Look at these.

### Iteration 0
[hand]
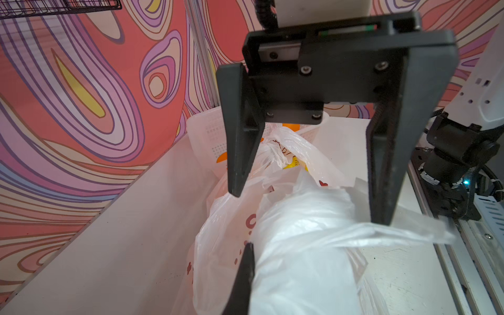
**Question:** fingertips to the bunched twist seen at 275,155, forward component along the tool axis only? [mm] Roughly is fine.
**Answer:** approx. 207 millimetres


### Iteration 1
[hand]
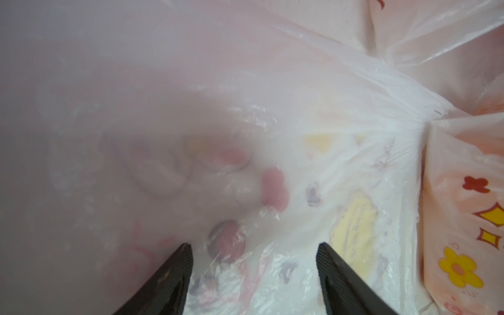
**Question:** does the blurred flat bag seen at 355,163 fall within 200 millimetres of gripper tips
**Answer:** yep

